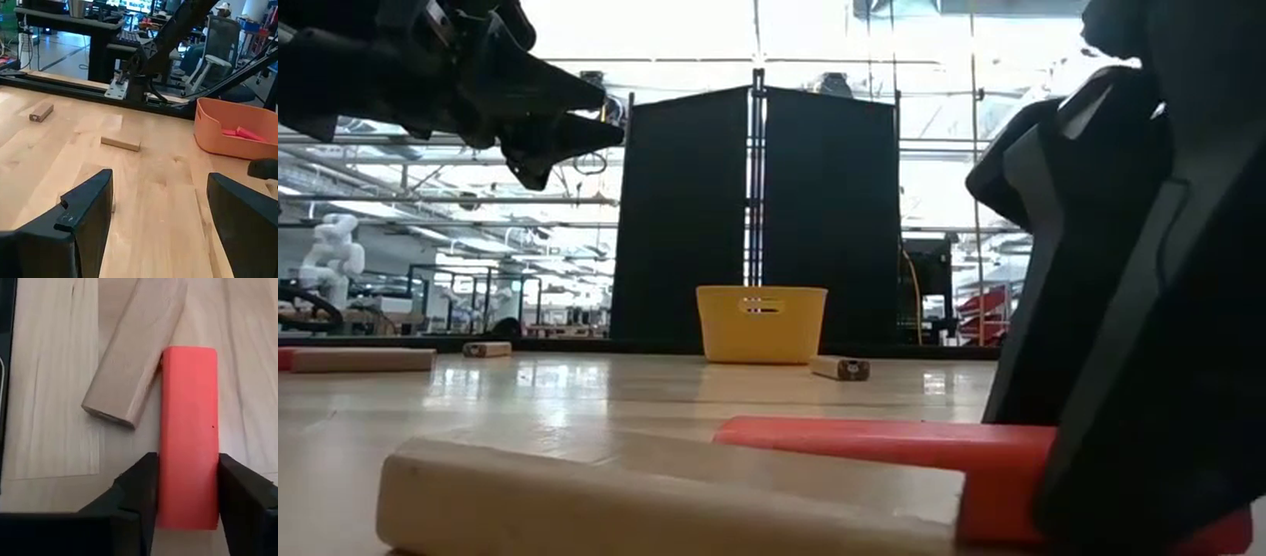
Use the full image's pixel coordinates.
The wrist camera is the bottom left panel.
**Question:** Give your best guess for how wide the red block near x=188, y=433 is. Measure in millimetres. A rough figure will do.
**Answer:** 22

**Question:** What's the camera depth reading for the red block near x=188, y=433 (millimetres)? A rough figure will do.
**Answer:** 97

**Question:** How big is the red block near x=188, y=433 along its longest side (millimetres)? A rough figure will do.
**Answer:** 72

